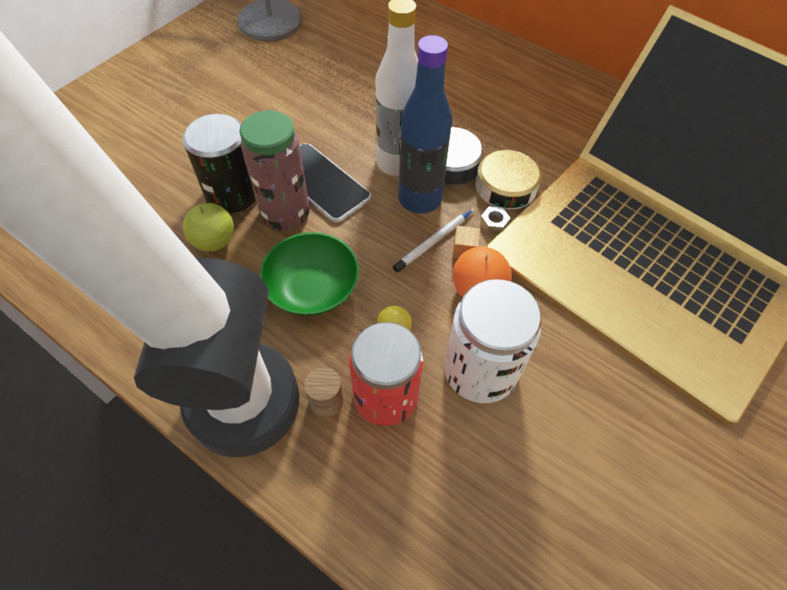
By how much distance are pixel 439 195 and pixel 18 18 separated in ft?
2.08

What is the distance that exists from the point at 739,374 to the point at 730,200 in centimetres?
22.9

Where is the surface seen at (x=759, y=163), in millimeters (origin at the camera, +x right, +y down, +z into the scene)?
(446, -160, 686)

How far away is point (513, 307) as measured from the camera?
0.53 m

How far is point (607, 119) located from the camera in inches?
30.37

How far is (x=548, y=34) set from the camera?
93.7 cm

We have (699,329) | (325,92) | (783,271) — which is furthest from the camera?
(325,92)

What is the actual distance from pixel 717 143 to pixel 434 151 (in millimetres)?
361

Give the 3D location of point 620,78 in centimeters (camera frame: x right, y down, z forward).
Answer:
(36.9, -35.2, 91.3)

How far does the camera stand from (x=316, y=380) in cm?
57.7

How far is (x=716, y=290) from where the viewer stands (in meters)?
0.69

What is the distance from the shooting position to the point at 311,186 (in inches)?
30.31

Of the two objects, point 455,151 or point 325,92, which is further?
point 325,92

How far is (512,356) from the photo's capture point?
0.52 meters

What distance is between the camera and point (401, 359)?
52.2cm

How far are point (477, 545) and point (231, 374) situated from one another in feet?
0.96

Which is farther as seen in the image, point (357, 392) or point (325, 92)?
point (325, 92)

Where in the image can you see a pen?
(430, 242)
